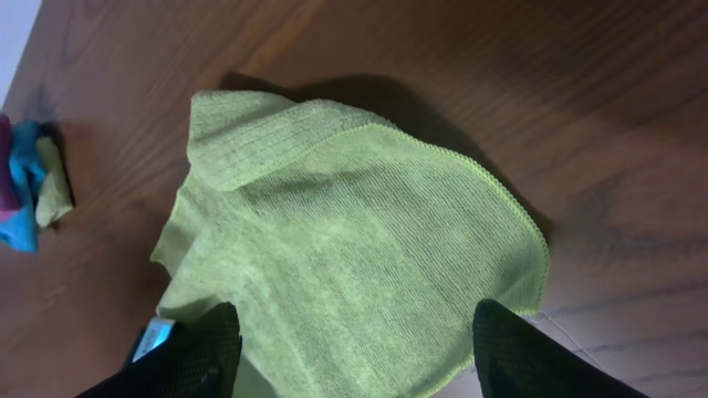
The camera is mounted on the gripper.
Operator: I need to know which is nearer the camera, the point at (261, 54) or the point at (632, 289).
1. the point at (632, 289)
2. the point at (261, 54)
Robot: 1. the point at (632, 289)
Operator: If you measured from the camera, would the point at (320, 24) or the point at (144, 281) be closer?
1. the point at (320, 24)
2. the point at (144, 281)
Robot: 1. the point at (320, 24)
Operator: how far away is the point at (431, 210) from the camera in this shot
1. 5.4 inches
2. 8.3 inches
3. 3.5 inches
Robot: 2. 8.3 inches
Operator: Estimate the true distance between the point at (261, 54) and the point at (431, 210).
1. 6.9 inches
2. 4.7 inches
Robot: 1. 6.9 inches
